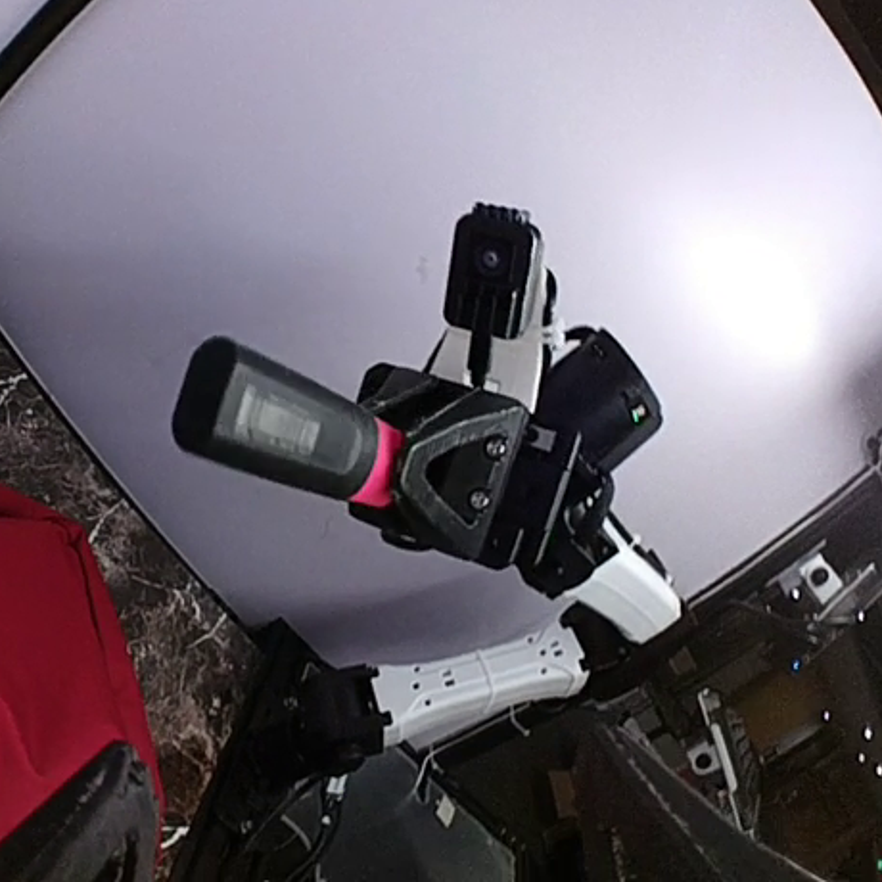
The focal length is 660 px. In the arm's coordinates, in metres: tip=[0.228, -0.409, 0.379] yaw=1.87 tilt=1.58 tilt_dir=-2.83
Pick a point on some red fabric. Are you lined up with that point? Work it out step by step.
Red fabric: at (39, 662)
Going straight down, the gripper lands: left of the image
Offset right in the image ≈ 0.013 m
Offset up in the image ≈ 0.198 m
Image right, in the arm's axes = (cos(yaw), sin(yaw)) = (cos(1.87), sin(1.87)) = (-0.295, 0.956)
Image up, in the arm's axes = (-sin(yaw), cos(yaw)) = (-0.956, -0.295)
Move = offset right × image right + offset up × image up = 0.013 × (-0.295, 0.956) + 0.198 × (-0.956, -0.295) = (-0.193, -0.046) m
New position = tip + move = (0.228, -0.409) + (-0.193, -0.046) = (0.035, -0.455) m
Length of the move = √((-0.193)² + (-0.046)²) = 0.198 m
Lined up (within 0.02 m)? 0.198 ≥ 0.02, so no
